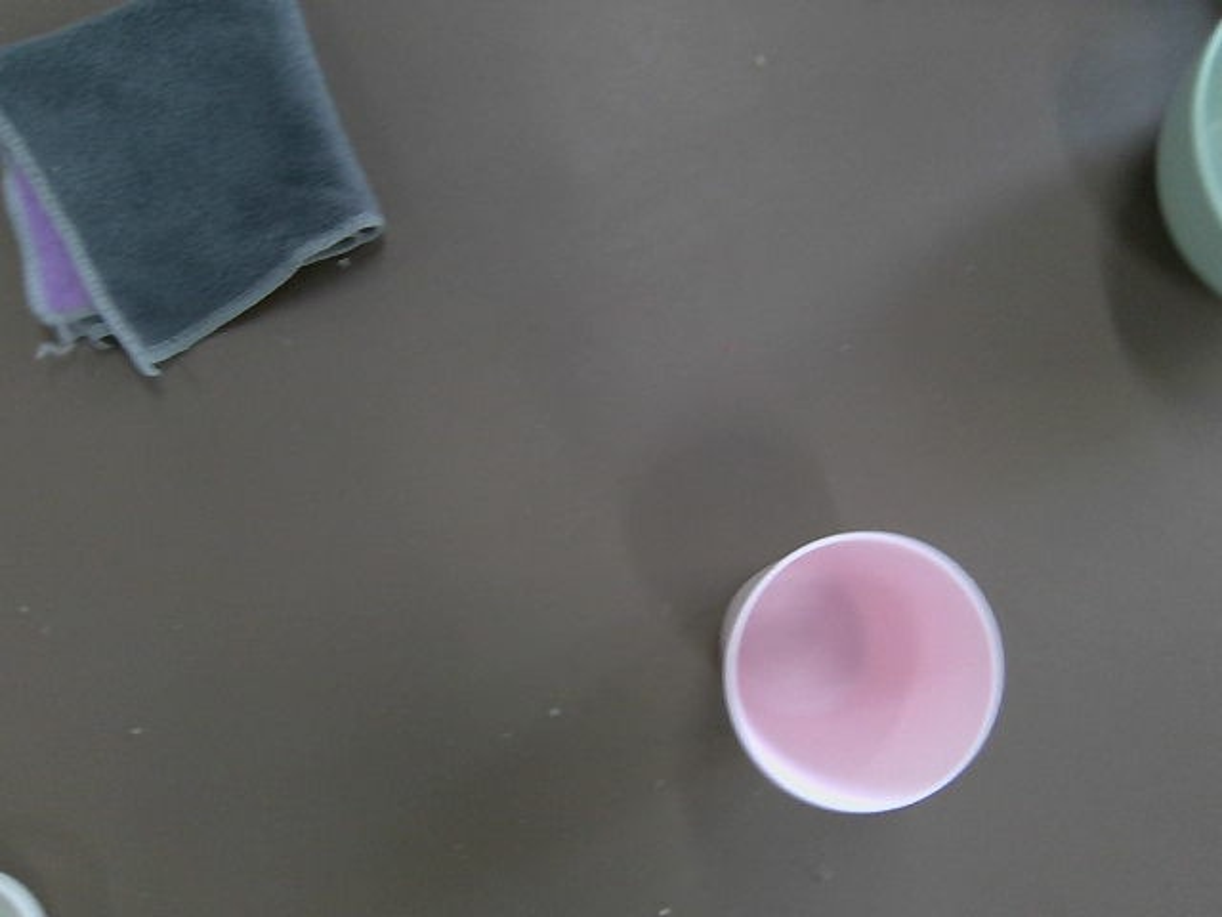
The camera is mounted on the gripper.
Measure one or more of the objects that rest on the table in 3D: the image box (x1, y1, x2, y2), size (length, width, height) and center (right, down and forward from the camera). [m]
- pink cup: [724, 533, 1004, 812], [0.074, 0.073, 0.080], [0.073, 0.064, 0.288] m

